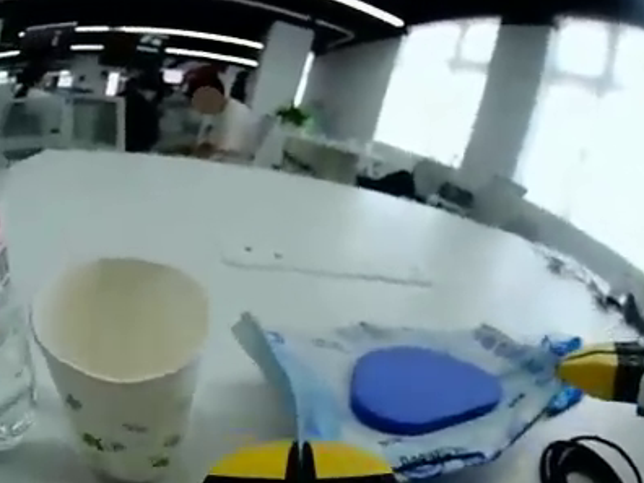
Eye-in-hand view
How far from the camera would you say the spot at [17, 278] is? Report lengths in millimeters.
about 204 mm
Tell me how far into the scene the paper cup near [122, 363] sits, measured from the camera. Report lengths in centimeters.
about 13.4 cm
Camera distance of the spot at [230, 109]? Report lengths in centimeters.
about 206.8 cm
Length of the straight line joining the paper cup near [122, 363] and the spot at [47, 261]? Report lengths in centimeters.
about 19.5 cm
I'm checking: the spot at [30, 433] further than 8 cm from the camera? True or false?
true
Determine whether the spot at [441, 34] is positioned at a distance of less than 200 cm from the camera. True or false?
false
